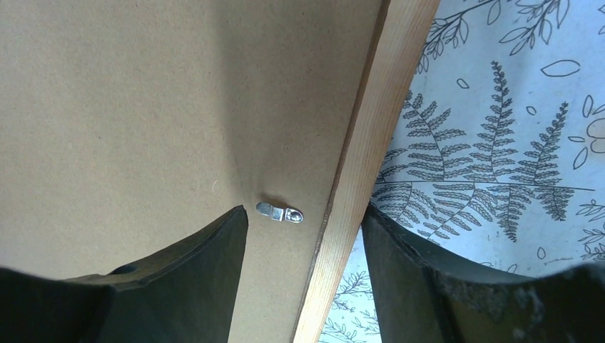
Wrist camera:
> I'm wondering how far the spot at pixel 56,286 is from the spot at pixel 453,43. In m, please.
Approximately 0.125 meters
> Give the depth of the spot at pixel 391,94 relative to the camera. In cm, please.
Approximately 11.7 centimeters
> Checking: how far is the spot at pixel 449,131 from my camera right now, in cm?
Approximately 12.2 centimeters
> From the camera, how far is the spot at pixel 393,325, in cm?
Approximately 9.7 centimeters
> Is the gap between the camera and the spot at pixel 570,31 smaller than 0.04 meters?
No
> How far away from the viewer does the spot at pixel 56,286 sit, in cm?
Approximately 4.1 centimeters
